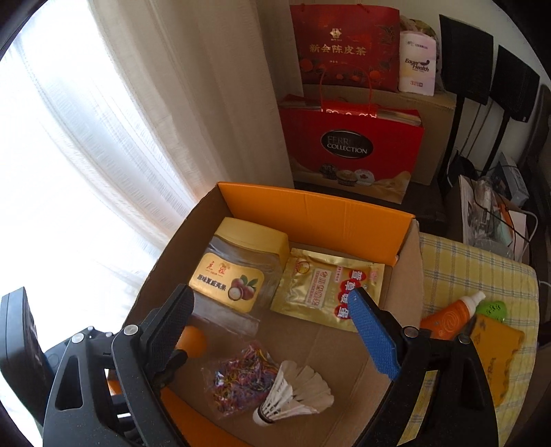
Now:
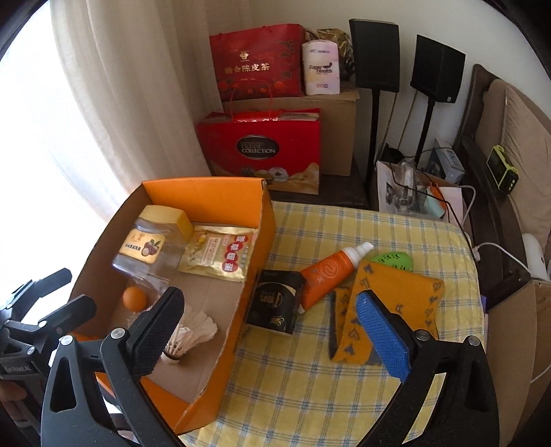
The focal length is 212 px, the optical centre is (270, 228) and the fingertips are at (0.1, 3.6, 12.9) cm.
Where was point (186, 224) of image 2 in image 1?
[286, 250]
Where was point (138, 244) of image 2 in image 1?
[221, 281]
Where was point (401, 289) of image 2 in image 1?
[499, 344]
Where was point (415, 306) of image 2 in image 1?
[502, 357]
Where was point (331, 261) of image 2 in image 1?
[453, 314]
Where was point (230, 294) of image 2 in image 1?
[344, 348]
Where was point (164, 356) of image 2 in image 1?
[257, 416]
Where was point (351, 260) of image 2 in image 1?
[470, 313]
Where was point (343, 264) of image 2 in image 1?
[463, 318]
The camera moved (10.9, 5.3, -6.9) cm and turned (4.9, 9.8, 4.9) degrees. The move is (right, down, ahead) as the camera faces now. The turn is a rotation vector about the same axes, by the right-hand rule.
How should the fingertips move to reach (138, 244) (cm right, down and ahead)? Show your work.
In image 1: (221, 281)
Lens distortion: large, but it mostly cancels out here
Without the rotation = (221, 281) rotated by (-4.9, -9.8, -4.9) degrees = (185, 310)
Parallax in y = 310 − 244 = 66 px
Pixels from centre = 310 − 228 = 82 px
Depth = (focal length × move down − pixels from centre × move ahead) ÷ parallax = (212 × 5.3 − 82 × (-6.9)) ÷ 66 = (1123.6 − (-565.8)) ÷ 66 = 1689.4 ÷ 66 = 25.6 cm
Right of the camera ≈ -18.5 cm
Down from the camera ≈ 2.4 cm
From the fingertips = (right, down, depth) − fingertips = (-18.5, 2.4, 25.6) − (0.1, 3.6, 12.9) = (-18.6, -1.2, 12.7) cm
If I closed now, would that point be between the fingertips? no
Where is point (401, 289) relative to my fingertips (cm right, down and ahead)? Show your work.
In image 1: (499, 344)
Lens distortion: too large to triangulate
Depth ≈ 20.5 cm
Right of the camera ≈ 15.2 cm
Down from the camera ≈ 7.1 cm
From the fingertips = (right, down, depth) − fingertips = (15.2, 7.1, 20.5) − (0.1, 3.6, 12.9) = (15.1, 3.5, 7.6) cm
If I closed now, would that point be between the fingertips? no
